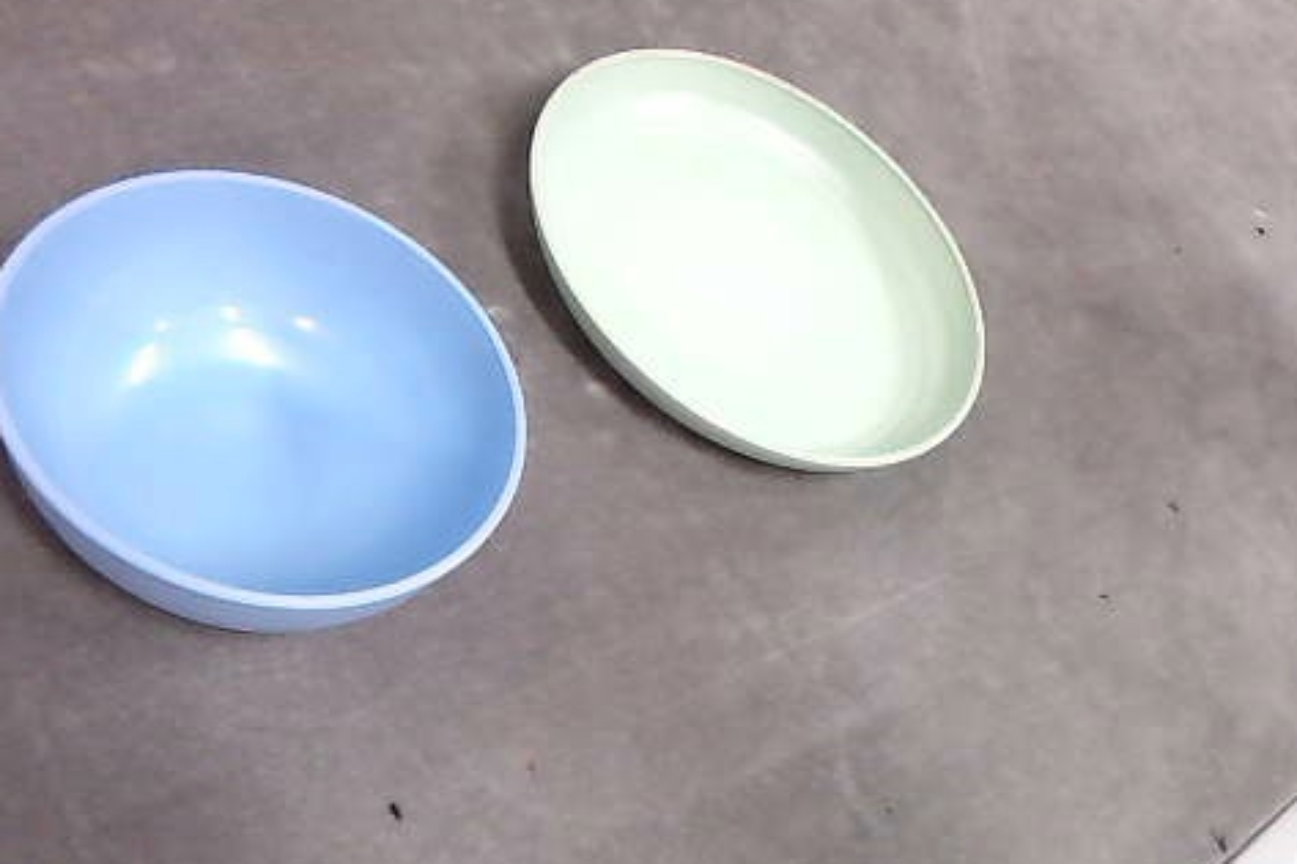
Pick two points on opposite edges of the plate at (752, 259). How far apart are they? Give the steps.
Real size ≈ 19.8 cm
Edges: (566, 78), (934, 446)
Size in the image = sqrt((934 - 566)^2 + (446 - 78)^2) = 520 px
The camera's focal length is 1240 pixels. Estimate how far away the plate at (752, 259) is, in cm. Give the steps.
Distance from the camera = focal length * real size / size in the image = 1240 * 19.8 / 520 = 47.2 cm
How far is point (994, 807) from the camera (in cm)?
44.0
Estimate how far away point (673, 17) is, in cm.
56.9
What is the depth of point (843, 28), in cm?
62.8
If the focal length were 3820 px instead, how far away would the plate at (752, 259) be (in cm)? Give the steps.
Distance from the camera = focal length * real size / size in the image = 3820 * 19.8 / 520 = 145.5 cm
